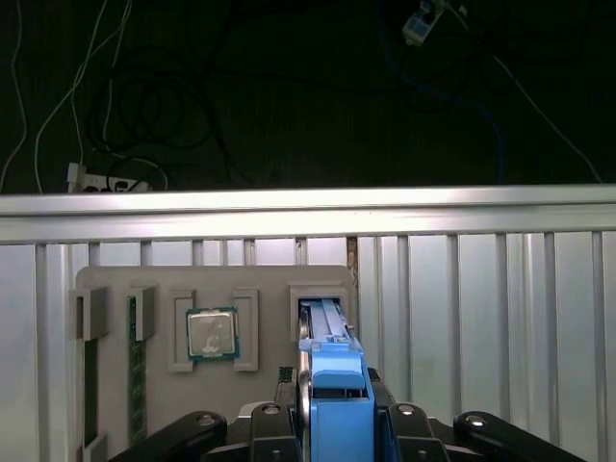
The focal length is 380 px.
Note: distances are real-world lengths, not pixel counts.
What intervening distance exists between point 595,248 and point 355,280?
0.198m

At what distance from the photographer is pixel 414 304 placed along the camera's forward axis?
0.300 meters

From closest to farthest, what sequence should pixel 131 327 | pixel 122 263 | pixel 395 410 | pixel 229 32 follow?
pixel 395 410, pixel 131 327, pixel 122 263, pixel 229 32

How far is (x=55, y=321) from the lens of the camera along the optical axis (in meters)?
0.289

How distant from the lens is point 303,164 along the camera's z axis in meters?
1.134

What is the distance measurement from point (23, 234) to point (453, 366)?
0.350m

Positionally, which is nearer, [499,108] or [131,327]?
[131,327]

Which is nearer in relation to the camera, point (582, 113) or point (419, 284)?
point (419, 284)

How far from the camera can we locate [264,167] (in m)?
1.130

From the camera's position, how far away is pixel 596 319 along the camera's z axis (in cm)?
30.5

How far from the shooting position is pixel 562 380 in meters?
0.303

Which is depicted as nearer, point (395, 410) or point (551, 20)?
point (395, 410)

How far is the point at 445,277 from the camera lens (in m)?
0.301

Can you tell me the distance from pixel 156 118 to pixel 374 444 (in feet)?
3.894

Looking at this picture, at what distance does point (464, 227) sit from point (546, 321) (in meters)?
0.101

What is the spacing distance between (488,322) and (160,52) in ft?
3.888

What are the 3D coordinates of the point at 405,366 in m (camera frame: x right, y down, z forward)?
(0.077, 0.103, 0.299)

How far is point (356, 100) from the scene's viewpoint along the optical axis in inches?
44.87

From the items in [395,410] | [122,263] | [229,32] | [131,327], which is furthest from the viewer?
[229,32]

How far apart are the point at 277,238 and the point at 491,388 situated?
20.8 centimetres

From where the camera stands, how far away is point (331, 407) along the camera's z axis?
0.121 m

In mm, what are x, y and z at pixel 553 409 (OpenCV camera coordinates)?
(198, 140, 303)

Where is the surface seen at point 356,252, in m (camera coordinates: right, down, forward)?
(0.038, 0.013, 0.301)
